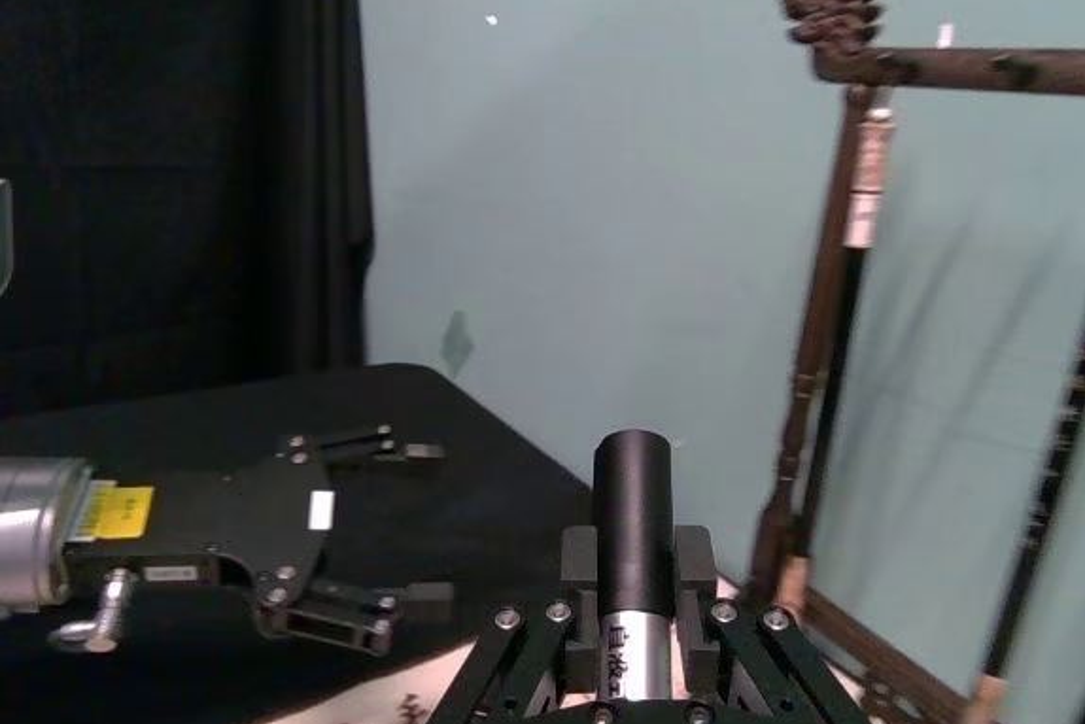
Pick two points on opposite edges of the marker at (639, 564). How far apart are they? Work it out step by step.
True span: about 1.6 cm
Edge pixels: (597, 566), (673, 563)
Apparent span = sqrt((673 - 597)^2 + (566 - 563)^2) = 76 px
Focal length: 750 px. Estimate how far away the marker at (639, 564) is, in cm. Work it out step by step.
Depth = focal length * true span / apparent span = 750 * 1.6 / 76 = 15.8 cm
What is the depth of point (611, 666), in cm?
14.6
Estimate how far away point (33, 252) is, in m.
0.795
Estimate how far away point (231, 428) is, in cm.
65.8
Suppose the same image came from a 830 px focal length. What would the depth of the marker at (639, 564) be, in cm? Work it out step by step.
Depth = focal length * true span / apparent span = 830 * 1.6 / 76 = 17.5 cm
